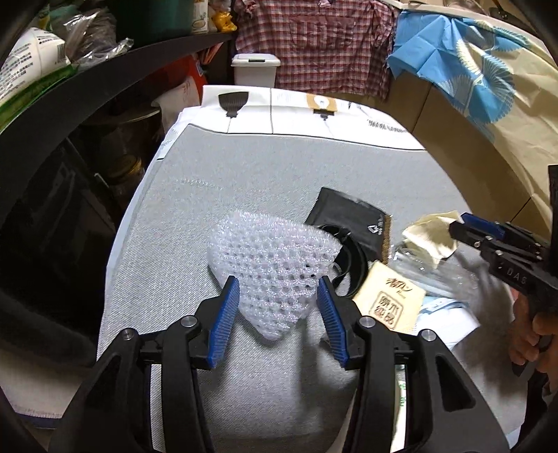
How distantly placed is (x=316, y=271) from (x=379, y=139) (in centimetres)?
31.2

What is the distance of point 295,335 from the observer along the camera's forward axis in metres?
0.14

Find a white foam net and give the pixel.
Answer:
(272, 264)

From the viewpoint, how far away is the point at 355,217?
207 millimetres

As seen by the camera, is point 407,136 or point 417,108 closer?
point 407,136

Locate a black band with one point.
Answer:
[352, 254]

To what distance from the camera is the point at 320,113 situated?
1.128 feet

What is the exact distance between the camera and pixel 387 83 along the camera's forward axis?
833mm

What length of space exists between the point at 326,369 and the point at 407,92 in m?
1.11

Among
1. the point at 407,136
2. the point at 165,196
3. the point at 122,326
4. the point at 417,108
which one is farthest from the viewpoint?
the point at 417,108

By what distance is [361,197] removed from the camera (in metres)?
0.23

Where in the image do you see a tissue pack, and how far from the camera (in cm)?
(390,299), 13.1 cm

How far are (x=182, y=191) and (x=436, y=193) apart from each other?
336 millimetres

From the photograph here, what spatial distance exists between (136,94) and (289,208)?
16.86 inches

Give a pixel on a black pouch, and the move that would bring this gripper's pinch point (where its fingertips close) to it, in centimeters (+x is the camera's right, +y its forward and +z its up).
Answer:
(348, 216), offset (7.0, 7.8, 4.5)

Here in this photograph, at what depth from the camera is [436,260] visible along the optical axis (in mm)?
166

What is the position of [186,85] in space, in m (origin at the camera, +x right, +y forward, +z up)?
(-0.228, 0.404, 0.347)

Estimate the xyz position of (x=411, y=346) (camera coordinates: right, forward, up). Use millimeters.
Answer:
(52, 64, -47)

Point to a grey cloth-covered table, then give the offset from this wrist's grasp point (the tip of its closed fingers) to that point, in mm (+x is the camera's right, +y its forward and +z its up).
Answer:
(279, 167), offset (0, 119, 106)

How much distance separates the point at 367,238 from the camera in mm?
192

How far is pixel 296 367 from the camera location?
123mm

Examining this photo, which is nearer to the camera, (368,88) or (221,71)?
(221,71)
